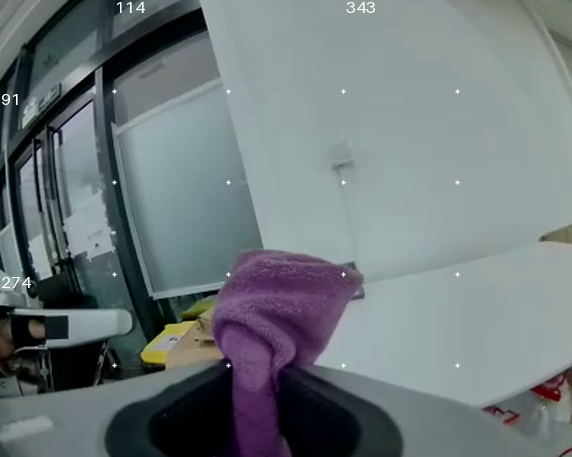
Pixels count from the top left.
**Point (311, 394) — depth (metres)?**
0.068

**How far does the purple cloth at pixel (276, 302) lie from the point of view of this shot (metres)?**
0.094

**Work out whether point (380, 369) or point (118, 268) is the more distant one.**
point (118, 268)

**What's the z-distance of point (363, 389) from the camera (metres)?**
0.069

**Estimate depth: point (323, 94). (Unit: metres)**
0.831

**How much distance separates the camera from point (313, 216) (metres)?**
0.852

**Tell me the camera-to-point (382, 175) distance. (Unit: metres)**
0.827

